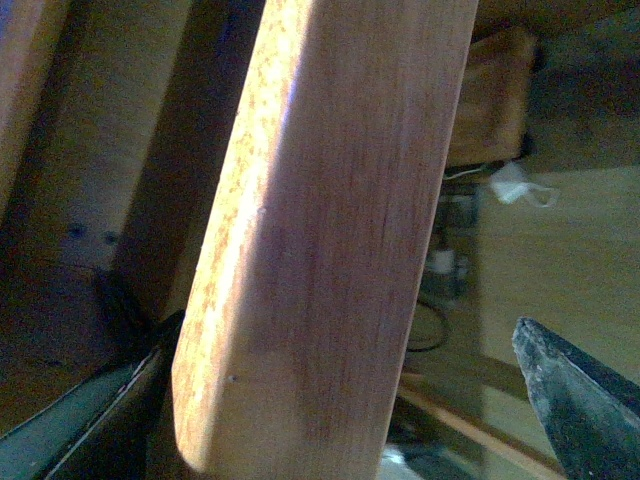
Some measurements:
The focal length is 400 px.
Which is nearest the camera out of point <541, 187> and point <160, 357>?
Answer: Point <160, 357>, by the look of it.
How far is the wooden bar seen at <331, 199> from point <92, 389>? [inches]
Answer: It's about 2.1 inches.
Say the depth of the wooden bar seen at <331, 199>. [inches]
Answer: Close to 2.8 inches.
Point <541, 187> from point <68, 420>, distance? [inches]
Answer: It's about 30.5 inches.
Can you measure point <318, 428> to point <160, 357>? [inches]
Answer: It comes to 1.3 inches.
